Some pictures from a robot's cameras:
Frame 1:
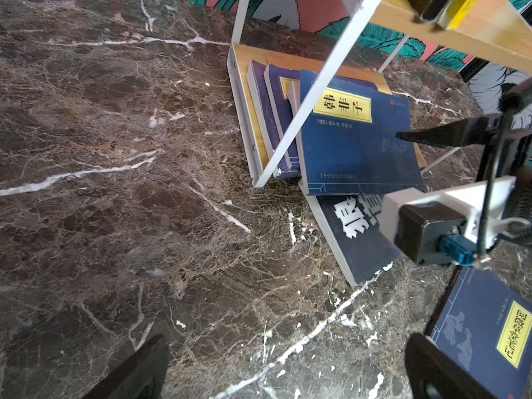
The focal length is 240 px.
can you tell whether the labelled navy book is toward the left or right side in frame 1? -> right
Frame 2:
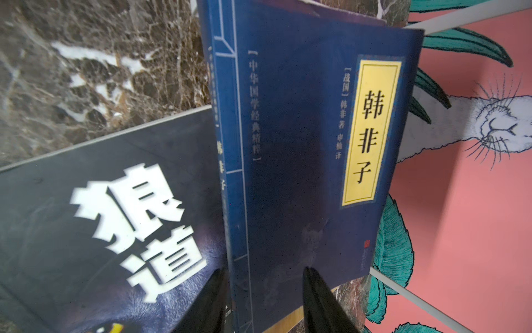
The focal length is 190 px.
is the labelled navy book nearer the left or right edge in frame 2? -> left
